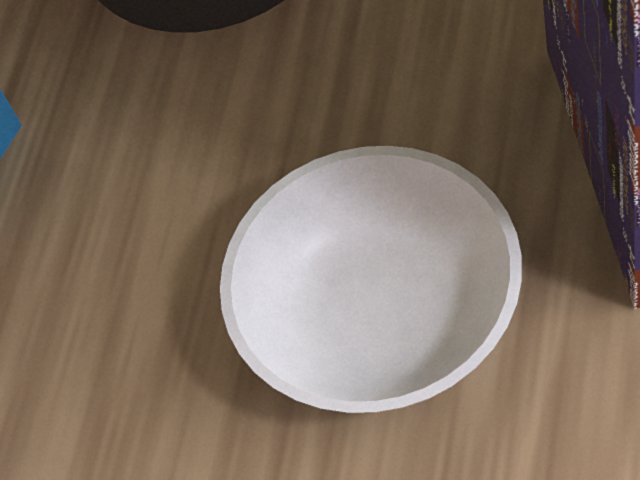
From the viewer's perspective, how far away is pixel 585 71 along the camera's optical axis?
388 millimetres

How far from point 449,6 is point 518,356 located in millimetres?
122

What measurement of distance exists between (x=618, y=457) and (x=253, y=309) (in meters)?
0.103

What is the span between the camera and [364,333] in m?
0.415

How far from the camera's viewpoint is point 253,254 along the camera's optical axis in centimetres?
41.8

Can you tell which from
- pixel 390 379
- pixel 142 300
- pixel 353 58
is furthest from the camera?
pixel 353 58

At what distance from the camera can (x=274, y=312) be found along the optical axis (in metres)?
0.418

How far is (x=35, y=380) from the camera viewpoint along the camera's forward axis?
0.430m

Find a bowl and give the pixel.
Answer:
(371,279)

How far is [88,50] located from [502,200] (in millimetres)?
145

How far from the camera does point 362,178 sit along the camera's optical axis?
1.397 feet

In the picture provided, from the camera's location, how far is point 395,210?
16.84 inches

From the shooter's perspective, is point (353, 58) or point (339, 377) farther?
point (353, 58)

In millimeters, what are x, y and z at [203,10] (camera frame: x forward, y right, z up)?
(475, -36, 71)

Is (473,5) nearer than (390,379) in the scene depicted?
No

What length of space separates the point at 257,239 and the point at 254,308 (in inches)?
0.77

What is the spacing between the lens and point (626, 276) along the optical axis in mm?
408

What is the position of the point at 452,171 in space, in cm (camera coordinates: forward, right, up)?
(41.4, 3.6, 1.8)
